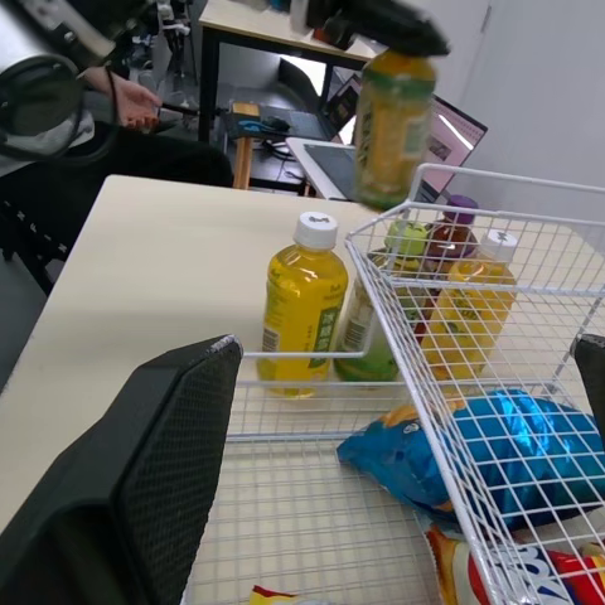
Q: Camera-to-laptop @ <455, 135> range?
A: 1190 mm
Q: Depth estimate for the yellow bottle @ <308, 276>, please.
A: 382 mm
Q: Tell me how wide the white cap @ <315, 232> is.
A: 32 mm
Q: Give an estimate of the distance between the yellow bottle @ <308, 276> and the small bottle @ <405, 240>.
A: 83 mm
